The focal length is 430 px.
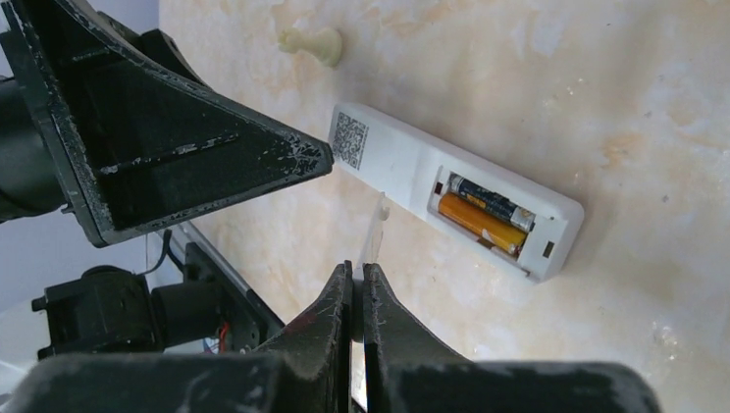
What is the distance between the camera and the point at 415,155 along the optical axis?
20.3 centimetres

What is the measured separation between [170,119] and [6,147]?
0.075 metres

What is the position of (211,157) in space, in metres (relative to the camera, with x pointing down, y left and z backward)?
(-0.018, 0.057, -0.158)

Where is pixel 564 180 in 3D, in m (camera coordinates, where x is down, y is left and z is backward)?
(-0.011, -0.081, -0.170)

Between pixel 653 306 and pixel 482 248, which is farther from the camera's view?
pixel 482 248

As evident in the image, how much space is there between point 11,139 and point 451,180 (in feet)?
0.595

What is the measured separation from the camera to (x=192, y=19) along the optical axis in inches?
18.38

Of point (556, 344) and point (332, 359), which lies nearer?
point (332, 359)

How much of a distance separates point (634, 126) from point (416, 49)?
0.116 m

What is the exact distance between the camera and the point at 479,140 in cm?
20.0

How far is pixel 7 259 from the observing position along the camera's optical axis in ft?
1.930

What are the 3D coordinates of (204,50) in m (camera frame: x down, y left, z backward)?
(-0.164, 0.168, -0.449)

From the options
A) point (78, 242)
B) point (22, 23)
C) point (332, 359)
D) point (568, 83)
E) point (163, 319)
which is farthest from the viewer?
point (78, 242)

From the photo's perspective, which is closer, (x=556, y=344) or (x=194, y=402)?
(x=194, y=402)

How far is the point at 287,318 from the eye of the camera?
1.175 feet

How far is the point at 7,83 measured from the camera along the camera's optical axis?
175 millimetres

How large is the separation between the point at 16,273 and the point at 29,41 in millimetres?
625

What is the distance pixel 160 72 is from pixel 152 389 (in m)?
0.141

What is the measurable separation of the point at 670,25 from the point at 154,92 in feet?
0.584

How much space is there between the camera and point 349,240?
0.284 meters

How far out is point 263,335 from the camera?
386 millimetres

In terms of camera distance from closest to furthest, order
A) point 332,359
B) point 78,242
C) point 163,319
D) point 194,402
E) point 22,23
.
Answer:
point 194,402
point 332,359
point 22,23
point 163,319
point 78,242

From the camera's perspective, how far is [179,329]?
41.0cm
